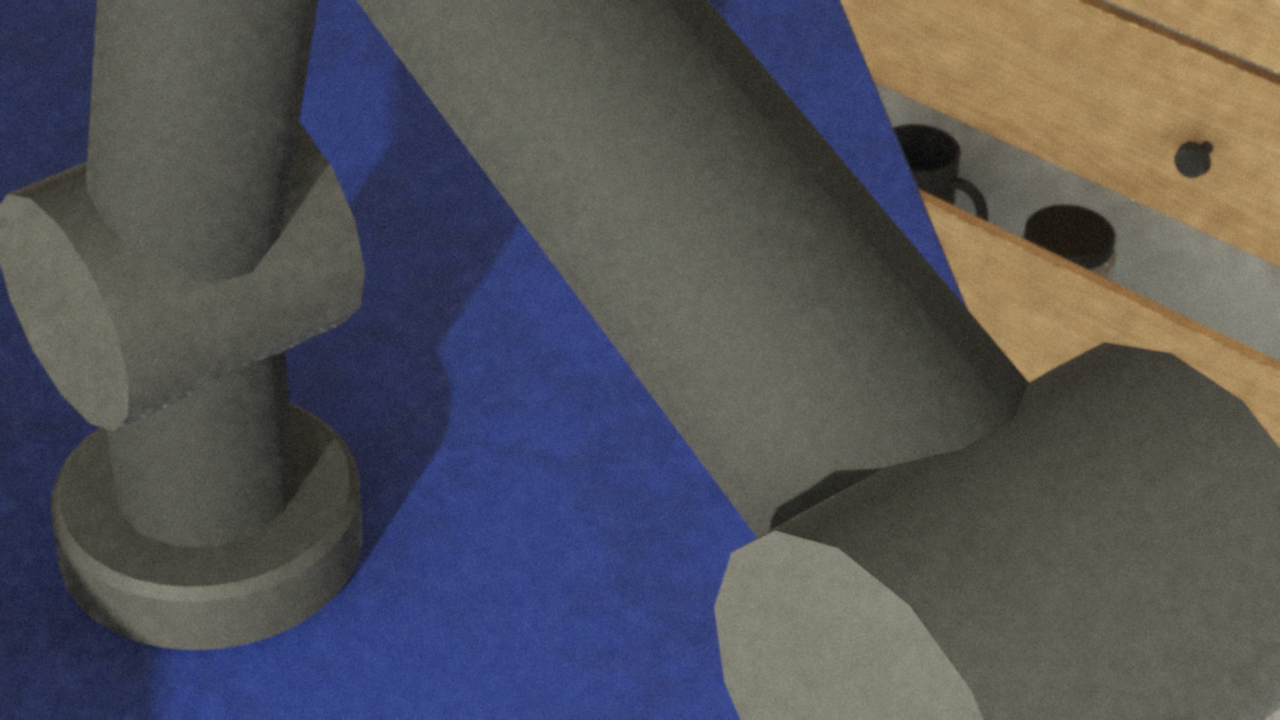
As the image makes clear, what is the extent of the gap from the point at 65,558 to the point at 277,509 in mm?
85

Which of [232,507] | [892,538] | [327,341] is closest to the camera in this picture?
[892,538]

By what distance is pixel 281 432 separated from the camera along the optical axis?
1039 mm

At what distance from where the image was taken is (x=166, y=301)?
3.096ft

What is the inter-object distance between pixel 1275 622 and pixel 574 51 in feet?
0.699

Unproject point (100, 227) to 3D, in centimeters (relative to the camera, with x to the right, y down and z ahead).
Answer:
(-19.1, -4.7, 94.0)

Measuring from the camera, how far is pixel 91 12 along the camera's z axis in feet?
4.572

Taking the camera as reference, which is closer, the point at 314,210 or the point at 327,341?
the point at 314,210

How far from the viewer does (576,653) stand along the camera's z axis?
1053 millimetres

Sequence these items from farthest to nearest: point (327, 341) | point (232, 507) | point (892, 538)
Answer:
point (327, 341)
point (232, 507)
point (892, 538)

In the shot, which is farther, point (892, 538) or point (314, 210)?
point (314, 210)

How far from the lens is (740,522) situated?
1.112 meters

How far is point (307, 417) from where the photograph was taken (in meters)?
1.103

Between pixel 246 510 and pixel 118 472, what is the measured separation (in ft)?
0.171

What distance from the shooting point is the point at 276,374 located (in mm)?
1019

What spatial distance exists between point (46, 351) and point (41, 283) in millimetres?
36

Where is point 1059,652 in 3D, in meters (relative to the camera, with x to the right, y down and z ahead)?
(0.086, 0.060, 0.543)

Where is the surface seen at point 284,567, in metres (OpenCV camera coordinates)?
(-0.139, 0.081, 1.037)

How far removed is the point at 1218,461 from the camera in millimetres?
576

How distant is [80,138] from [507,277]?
0.237 metres

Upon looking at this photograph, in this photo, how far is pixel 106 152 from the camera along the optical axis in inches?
36.00

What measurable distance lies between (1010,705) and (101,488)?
0.607m

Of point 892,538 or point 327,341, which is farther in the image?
point 327,341
